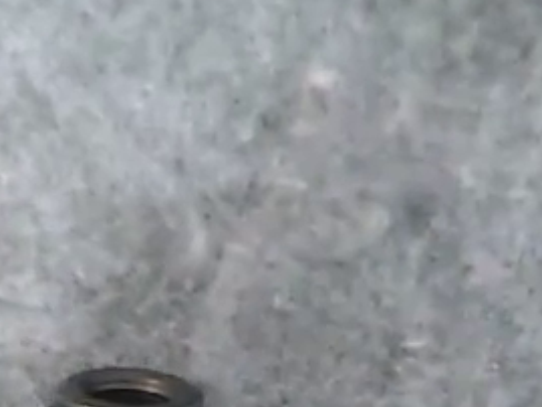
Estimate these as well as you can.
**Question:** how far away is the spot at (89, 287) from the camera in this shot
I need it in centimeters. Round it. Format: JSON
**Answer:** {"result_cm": 13}

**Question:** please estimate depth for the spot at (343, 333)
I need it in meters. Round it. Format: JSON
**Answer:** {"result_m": 0.13}

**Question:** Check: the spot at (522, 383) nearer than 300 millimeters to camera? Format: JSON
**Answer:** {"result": true}

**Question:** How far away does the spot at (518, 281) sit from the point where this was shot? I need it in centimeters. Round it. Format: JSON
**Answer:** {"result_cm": 14}

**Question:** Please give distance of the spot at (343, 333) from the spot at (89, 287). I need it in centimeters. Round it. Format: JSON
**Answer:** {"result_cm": 4}

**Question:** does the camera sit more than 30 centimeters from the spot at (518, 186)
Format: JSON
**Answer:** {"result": false}

